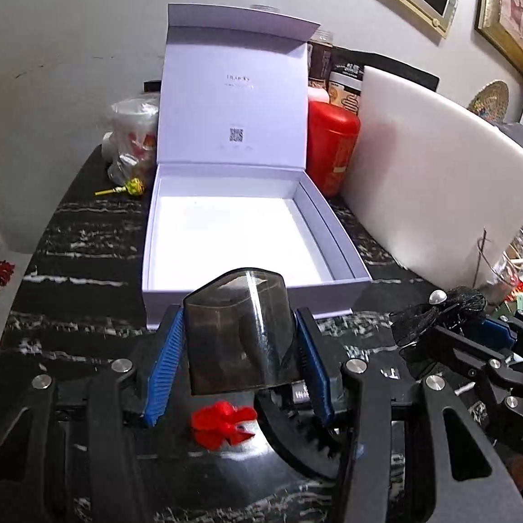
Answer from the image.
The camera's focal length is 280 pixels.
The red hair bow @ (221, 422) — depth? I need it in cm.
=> 17.3 cm.
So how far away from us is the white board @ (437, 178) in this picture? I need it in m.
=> 0.294 m.
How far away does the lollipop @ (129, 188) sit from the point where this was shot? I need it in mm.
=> 397 mm.
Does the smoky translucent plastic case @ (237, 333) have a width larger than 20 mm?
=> Yes.
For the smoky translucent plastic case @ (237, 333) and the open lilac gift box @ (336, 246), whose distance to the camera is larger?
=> The open lilac gift box.
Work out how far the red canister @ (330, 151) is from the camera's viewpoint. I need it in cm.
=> 40.6 cm.
